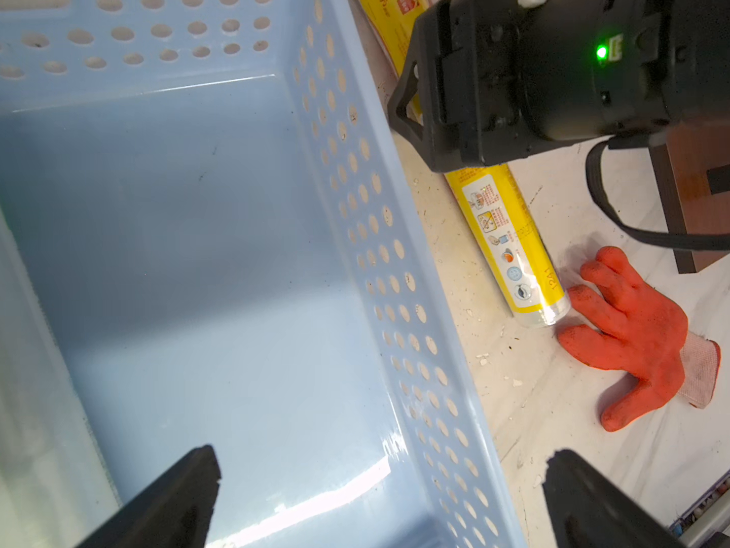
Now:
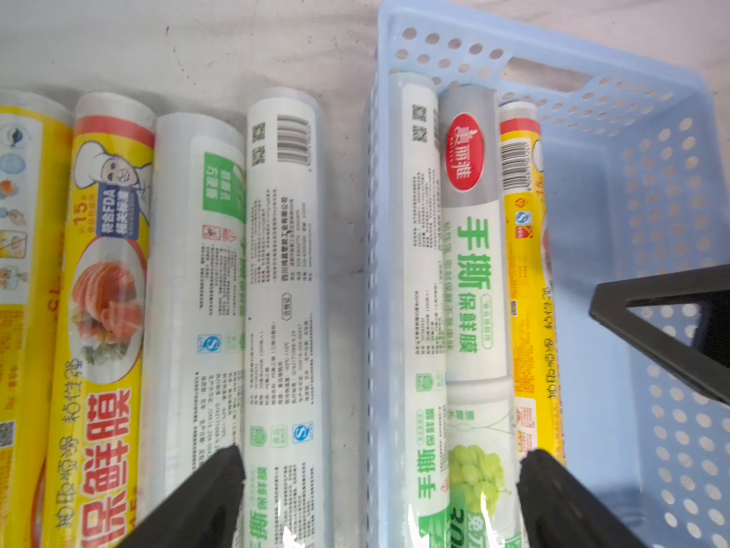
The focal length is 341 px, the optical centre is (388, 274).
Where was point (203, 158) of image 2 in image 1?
out of view
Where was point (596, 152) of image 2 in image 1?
[266, 83]
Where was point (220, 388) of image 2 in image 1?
out of view
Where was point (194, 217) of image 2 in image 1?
out of view
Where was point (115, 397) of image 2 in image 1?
out of view
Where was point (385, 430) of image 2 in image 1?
out of view
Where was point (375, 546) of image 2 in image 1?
out of view
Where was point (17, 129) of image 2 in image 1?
out of view
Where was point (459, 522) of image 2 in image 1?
out of view
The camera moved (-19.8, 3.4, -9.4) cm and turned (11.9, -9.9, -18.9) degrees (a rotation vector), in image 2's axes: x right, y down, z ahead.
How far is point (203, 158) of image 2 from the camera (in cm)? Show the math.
Match in image 1: out of view, so can't triangulate
Estimated depth ≈ 18.3 cm
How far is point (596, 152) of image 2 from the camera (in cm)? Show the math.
Match in image 1: (266, 83)
Lens distortion: small, but non-square pixels can throw off triangulation
Estimated depth ≈ 31.7 cm
